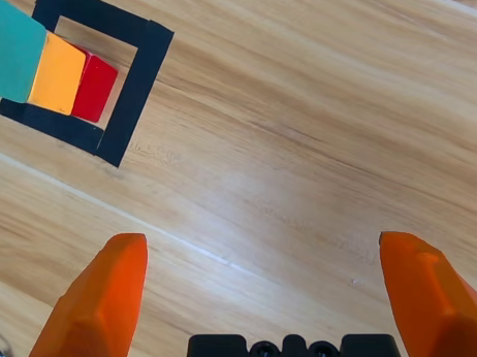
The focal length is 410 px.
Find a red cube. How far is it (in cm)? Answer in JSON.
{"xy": [99, 75], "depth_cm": 26.5}
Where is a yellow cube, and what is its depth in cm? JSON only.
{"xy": [56, 84], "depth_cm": 22.6}
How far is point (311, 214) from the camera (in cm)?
28.1
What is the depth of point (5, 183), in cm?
30.2
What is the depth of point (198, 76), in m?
0.280
